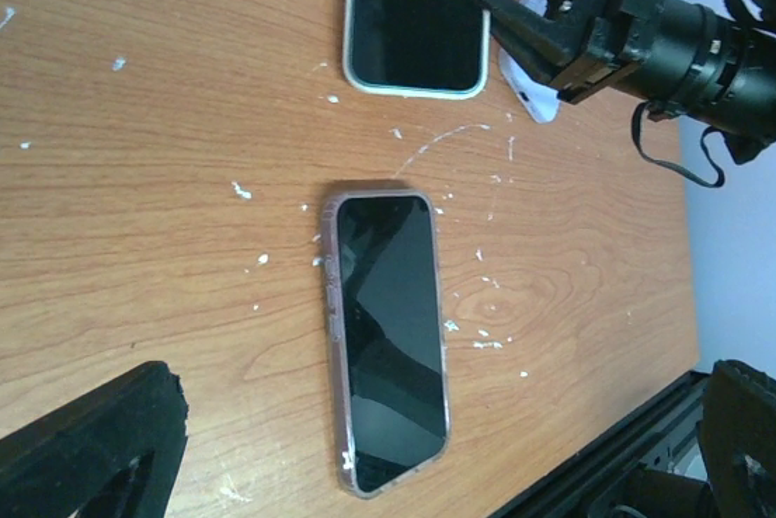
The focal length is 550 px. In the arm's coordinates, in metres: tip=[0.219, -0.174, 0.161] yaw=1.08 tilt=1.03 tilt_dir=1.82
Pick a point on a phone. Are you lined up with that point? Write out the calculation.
Phone: at (388, 340)
Going straight down, the gripper lands at: (102, 345)
Offset right in the image ≈ 0.134 m
Offset up in the image ≈ -0.005 m
Image right, in the arm's axes = (cos(yaw), sin(yaw)) = (cos(1.08), sin(1.08)) = (0.471, 0.882)
Image up, in the arm's axes = (-sin(yaw), cos(yaw)) = (-0.882, 0.471)
Move = offset right × image right + offset up × image up = 0.134 × (0.471, 0.882) + (-0.005) × (-0.882, 0.471) = (0.068, 0.116) m
Goal = tip + move = (0.219, -0.174) + (0.068, 0.116) = (0.287, -0.058) m
Length of the move = √(0.068² + 0.116²) = 0.134 m
Lined up (within 0.02 m)? 0.134 ≥ 0.02, so no
